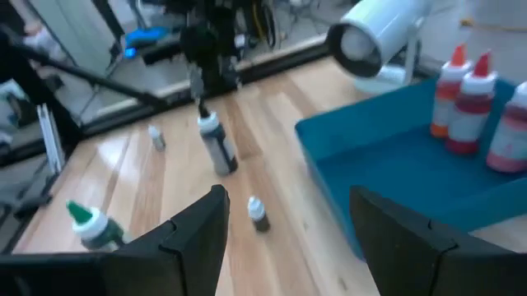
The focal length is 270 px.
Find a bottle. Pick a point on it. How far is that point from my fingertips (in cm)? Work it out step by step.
Where the fingertips would meet: pixel (290, 194), depth ≈ 10.9 cm
Bottle: pixel (473, 103), depth ≈ 28.4 cm
Forward = object depth - fingertip depth = 28.4 - 10.9 = 17.5 cm
Right of the fingertips ≈ 21.5 cm
Down from the fingertips ≈ -6.8 cm
Straight-line distance = √(forward² + right² + down²) = √(17.5² + 21.5² + (-6.8)²) = 28.5 cm
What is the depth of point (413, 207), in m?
0.29
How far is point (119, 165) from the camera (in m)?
0.51
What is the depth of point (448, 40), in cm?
246.6
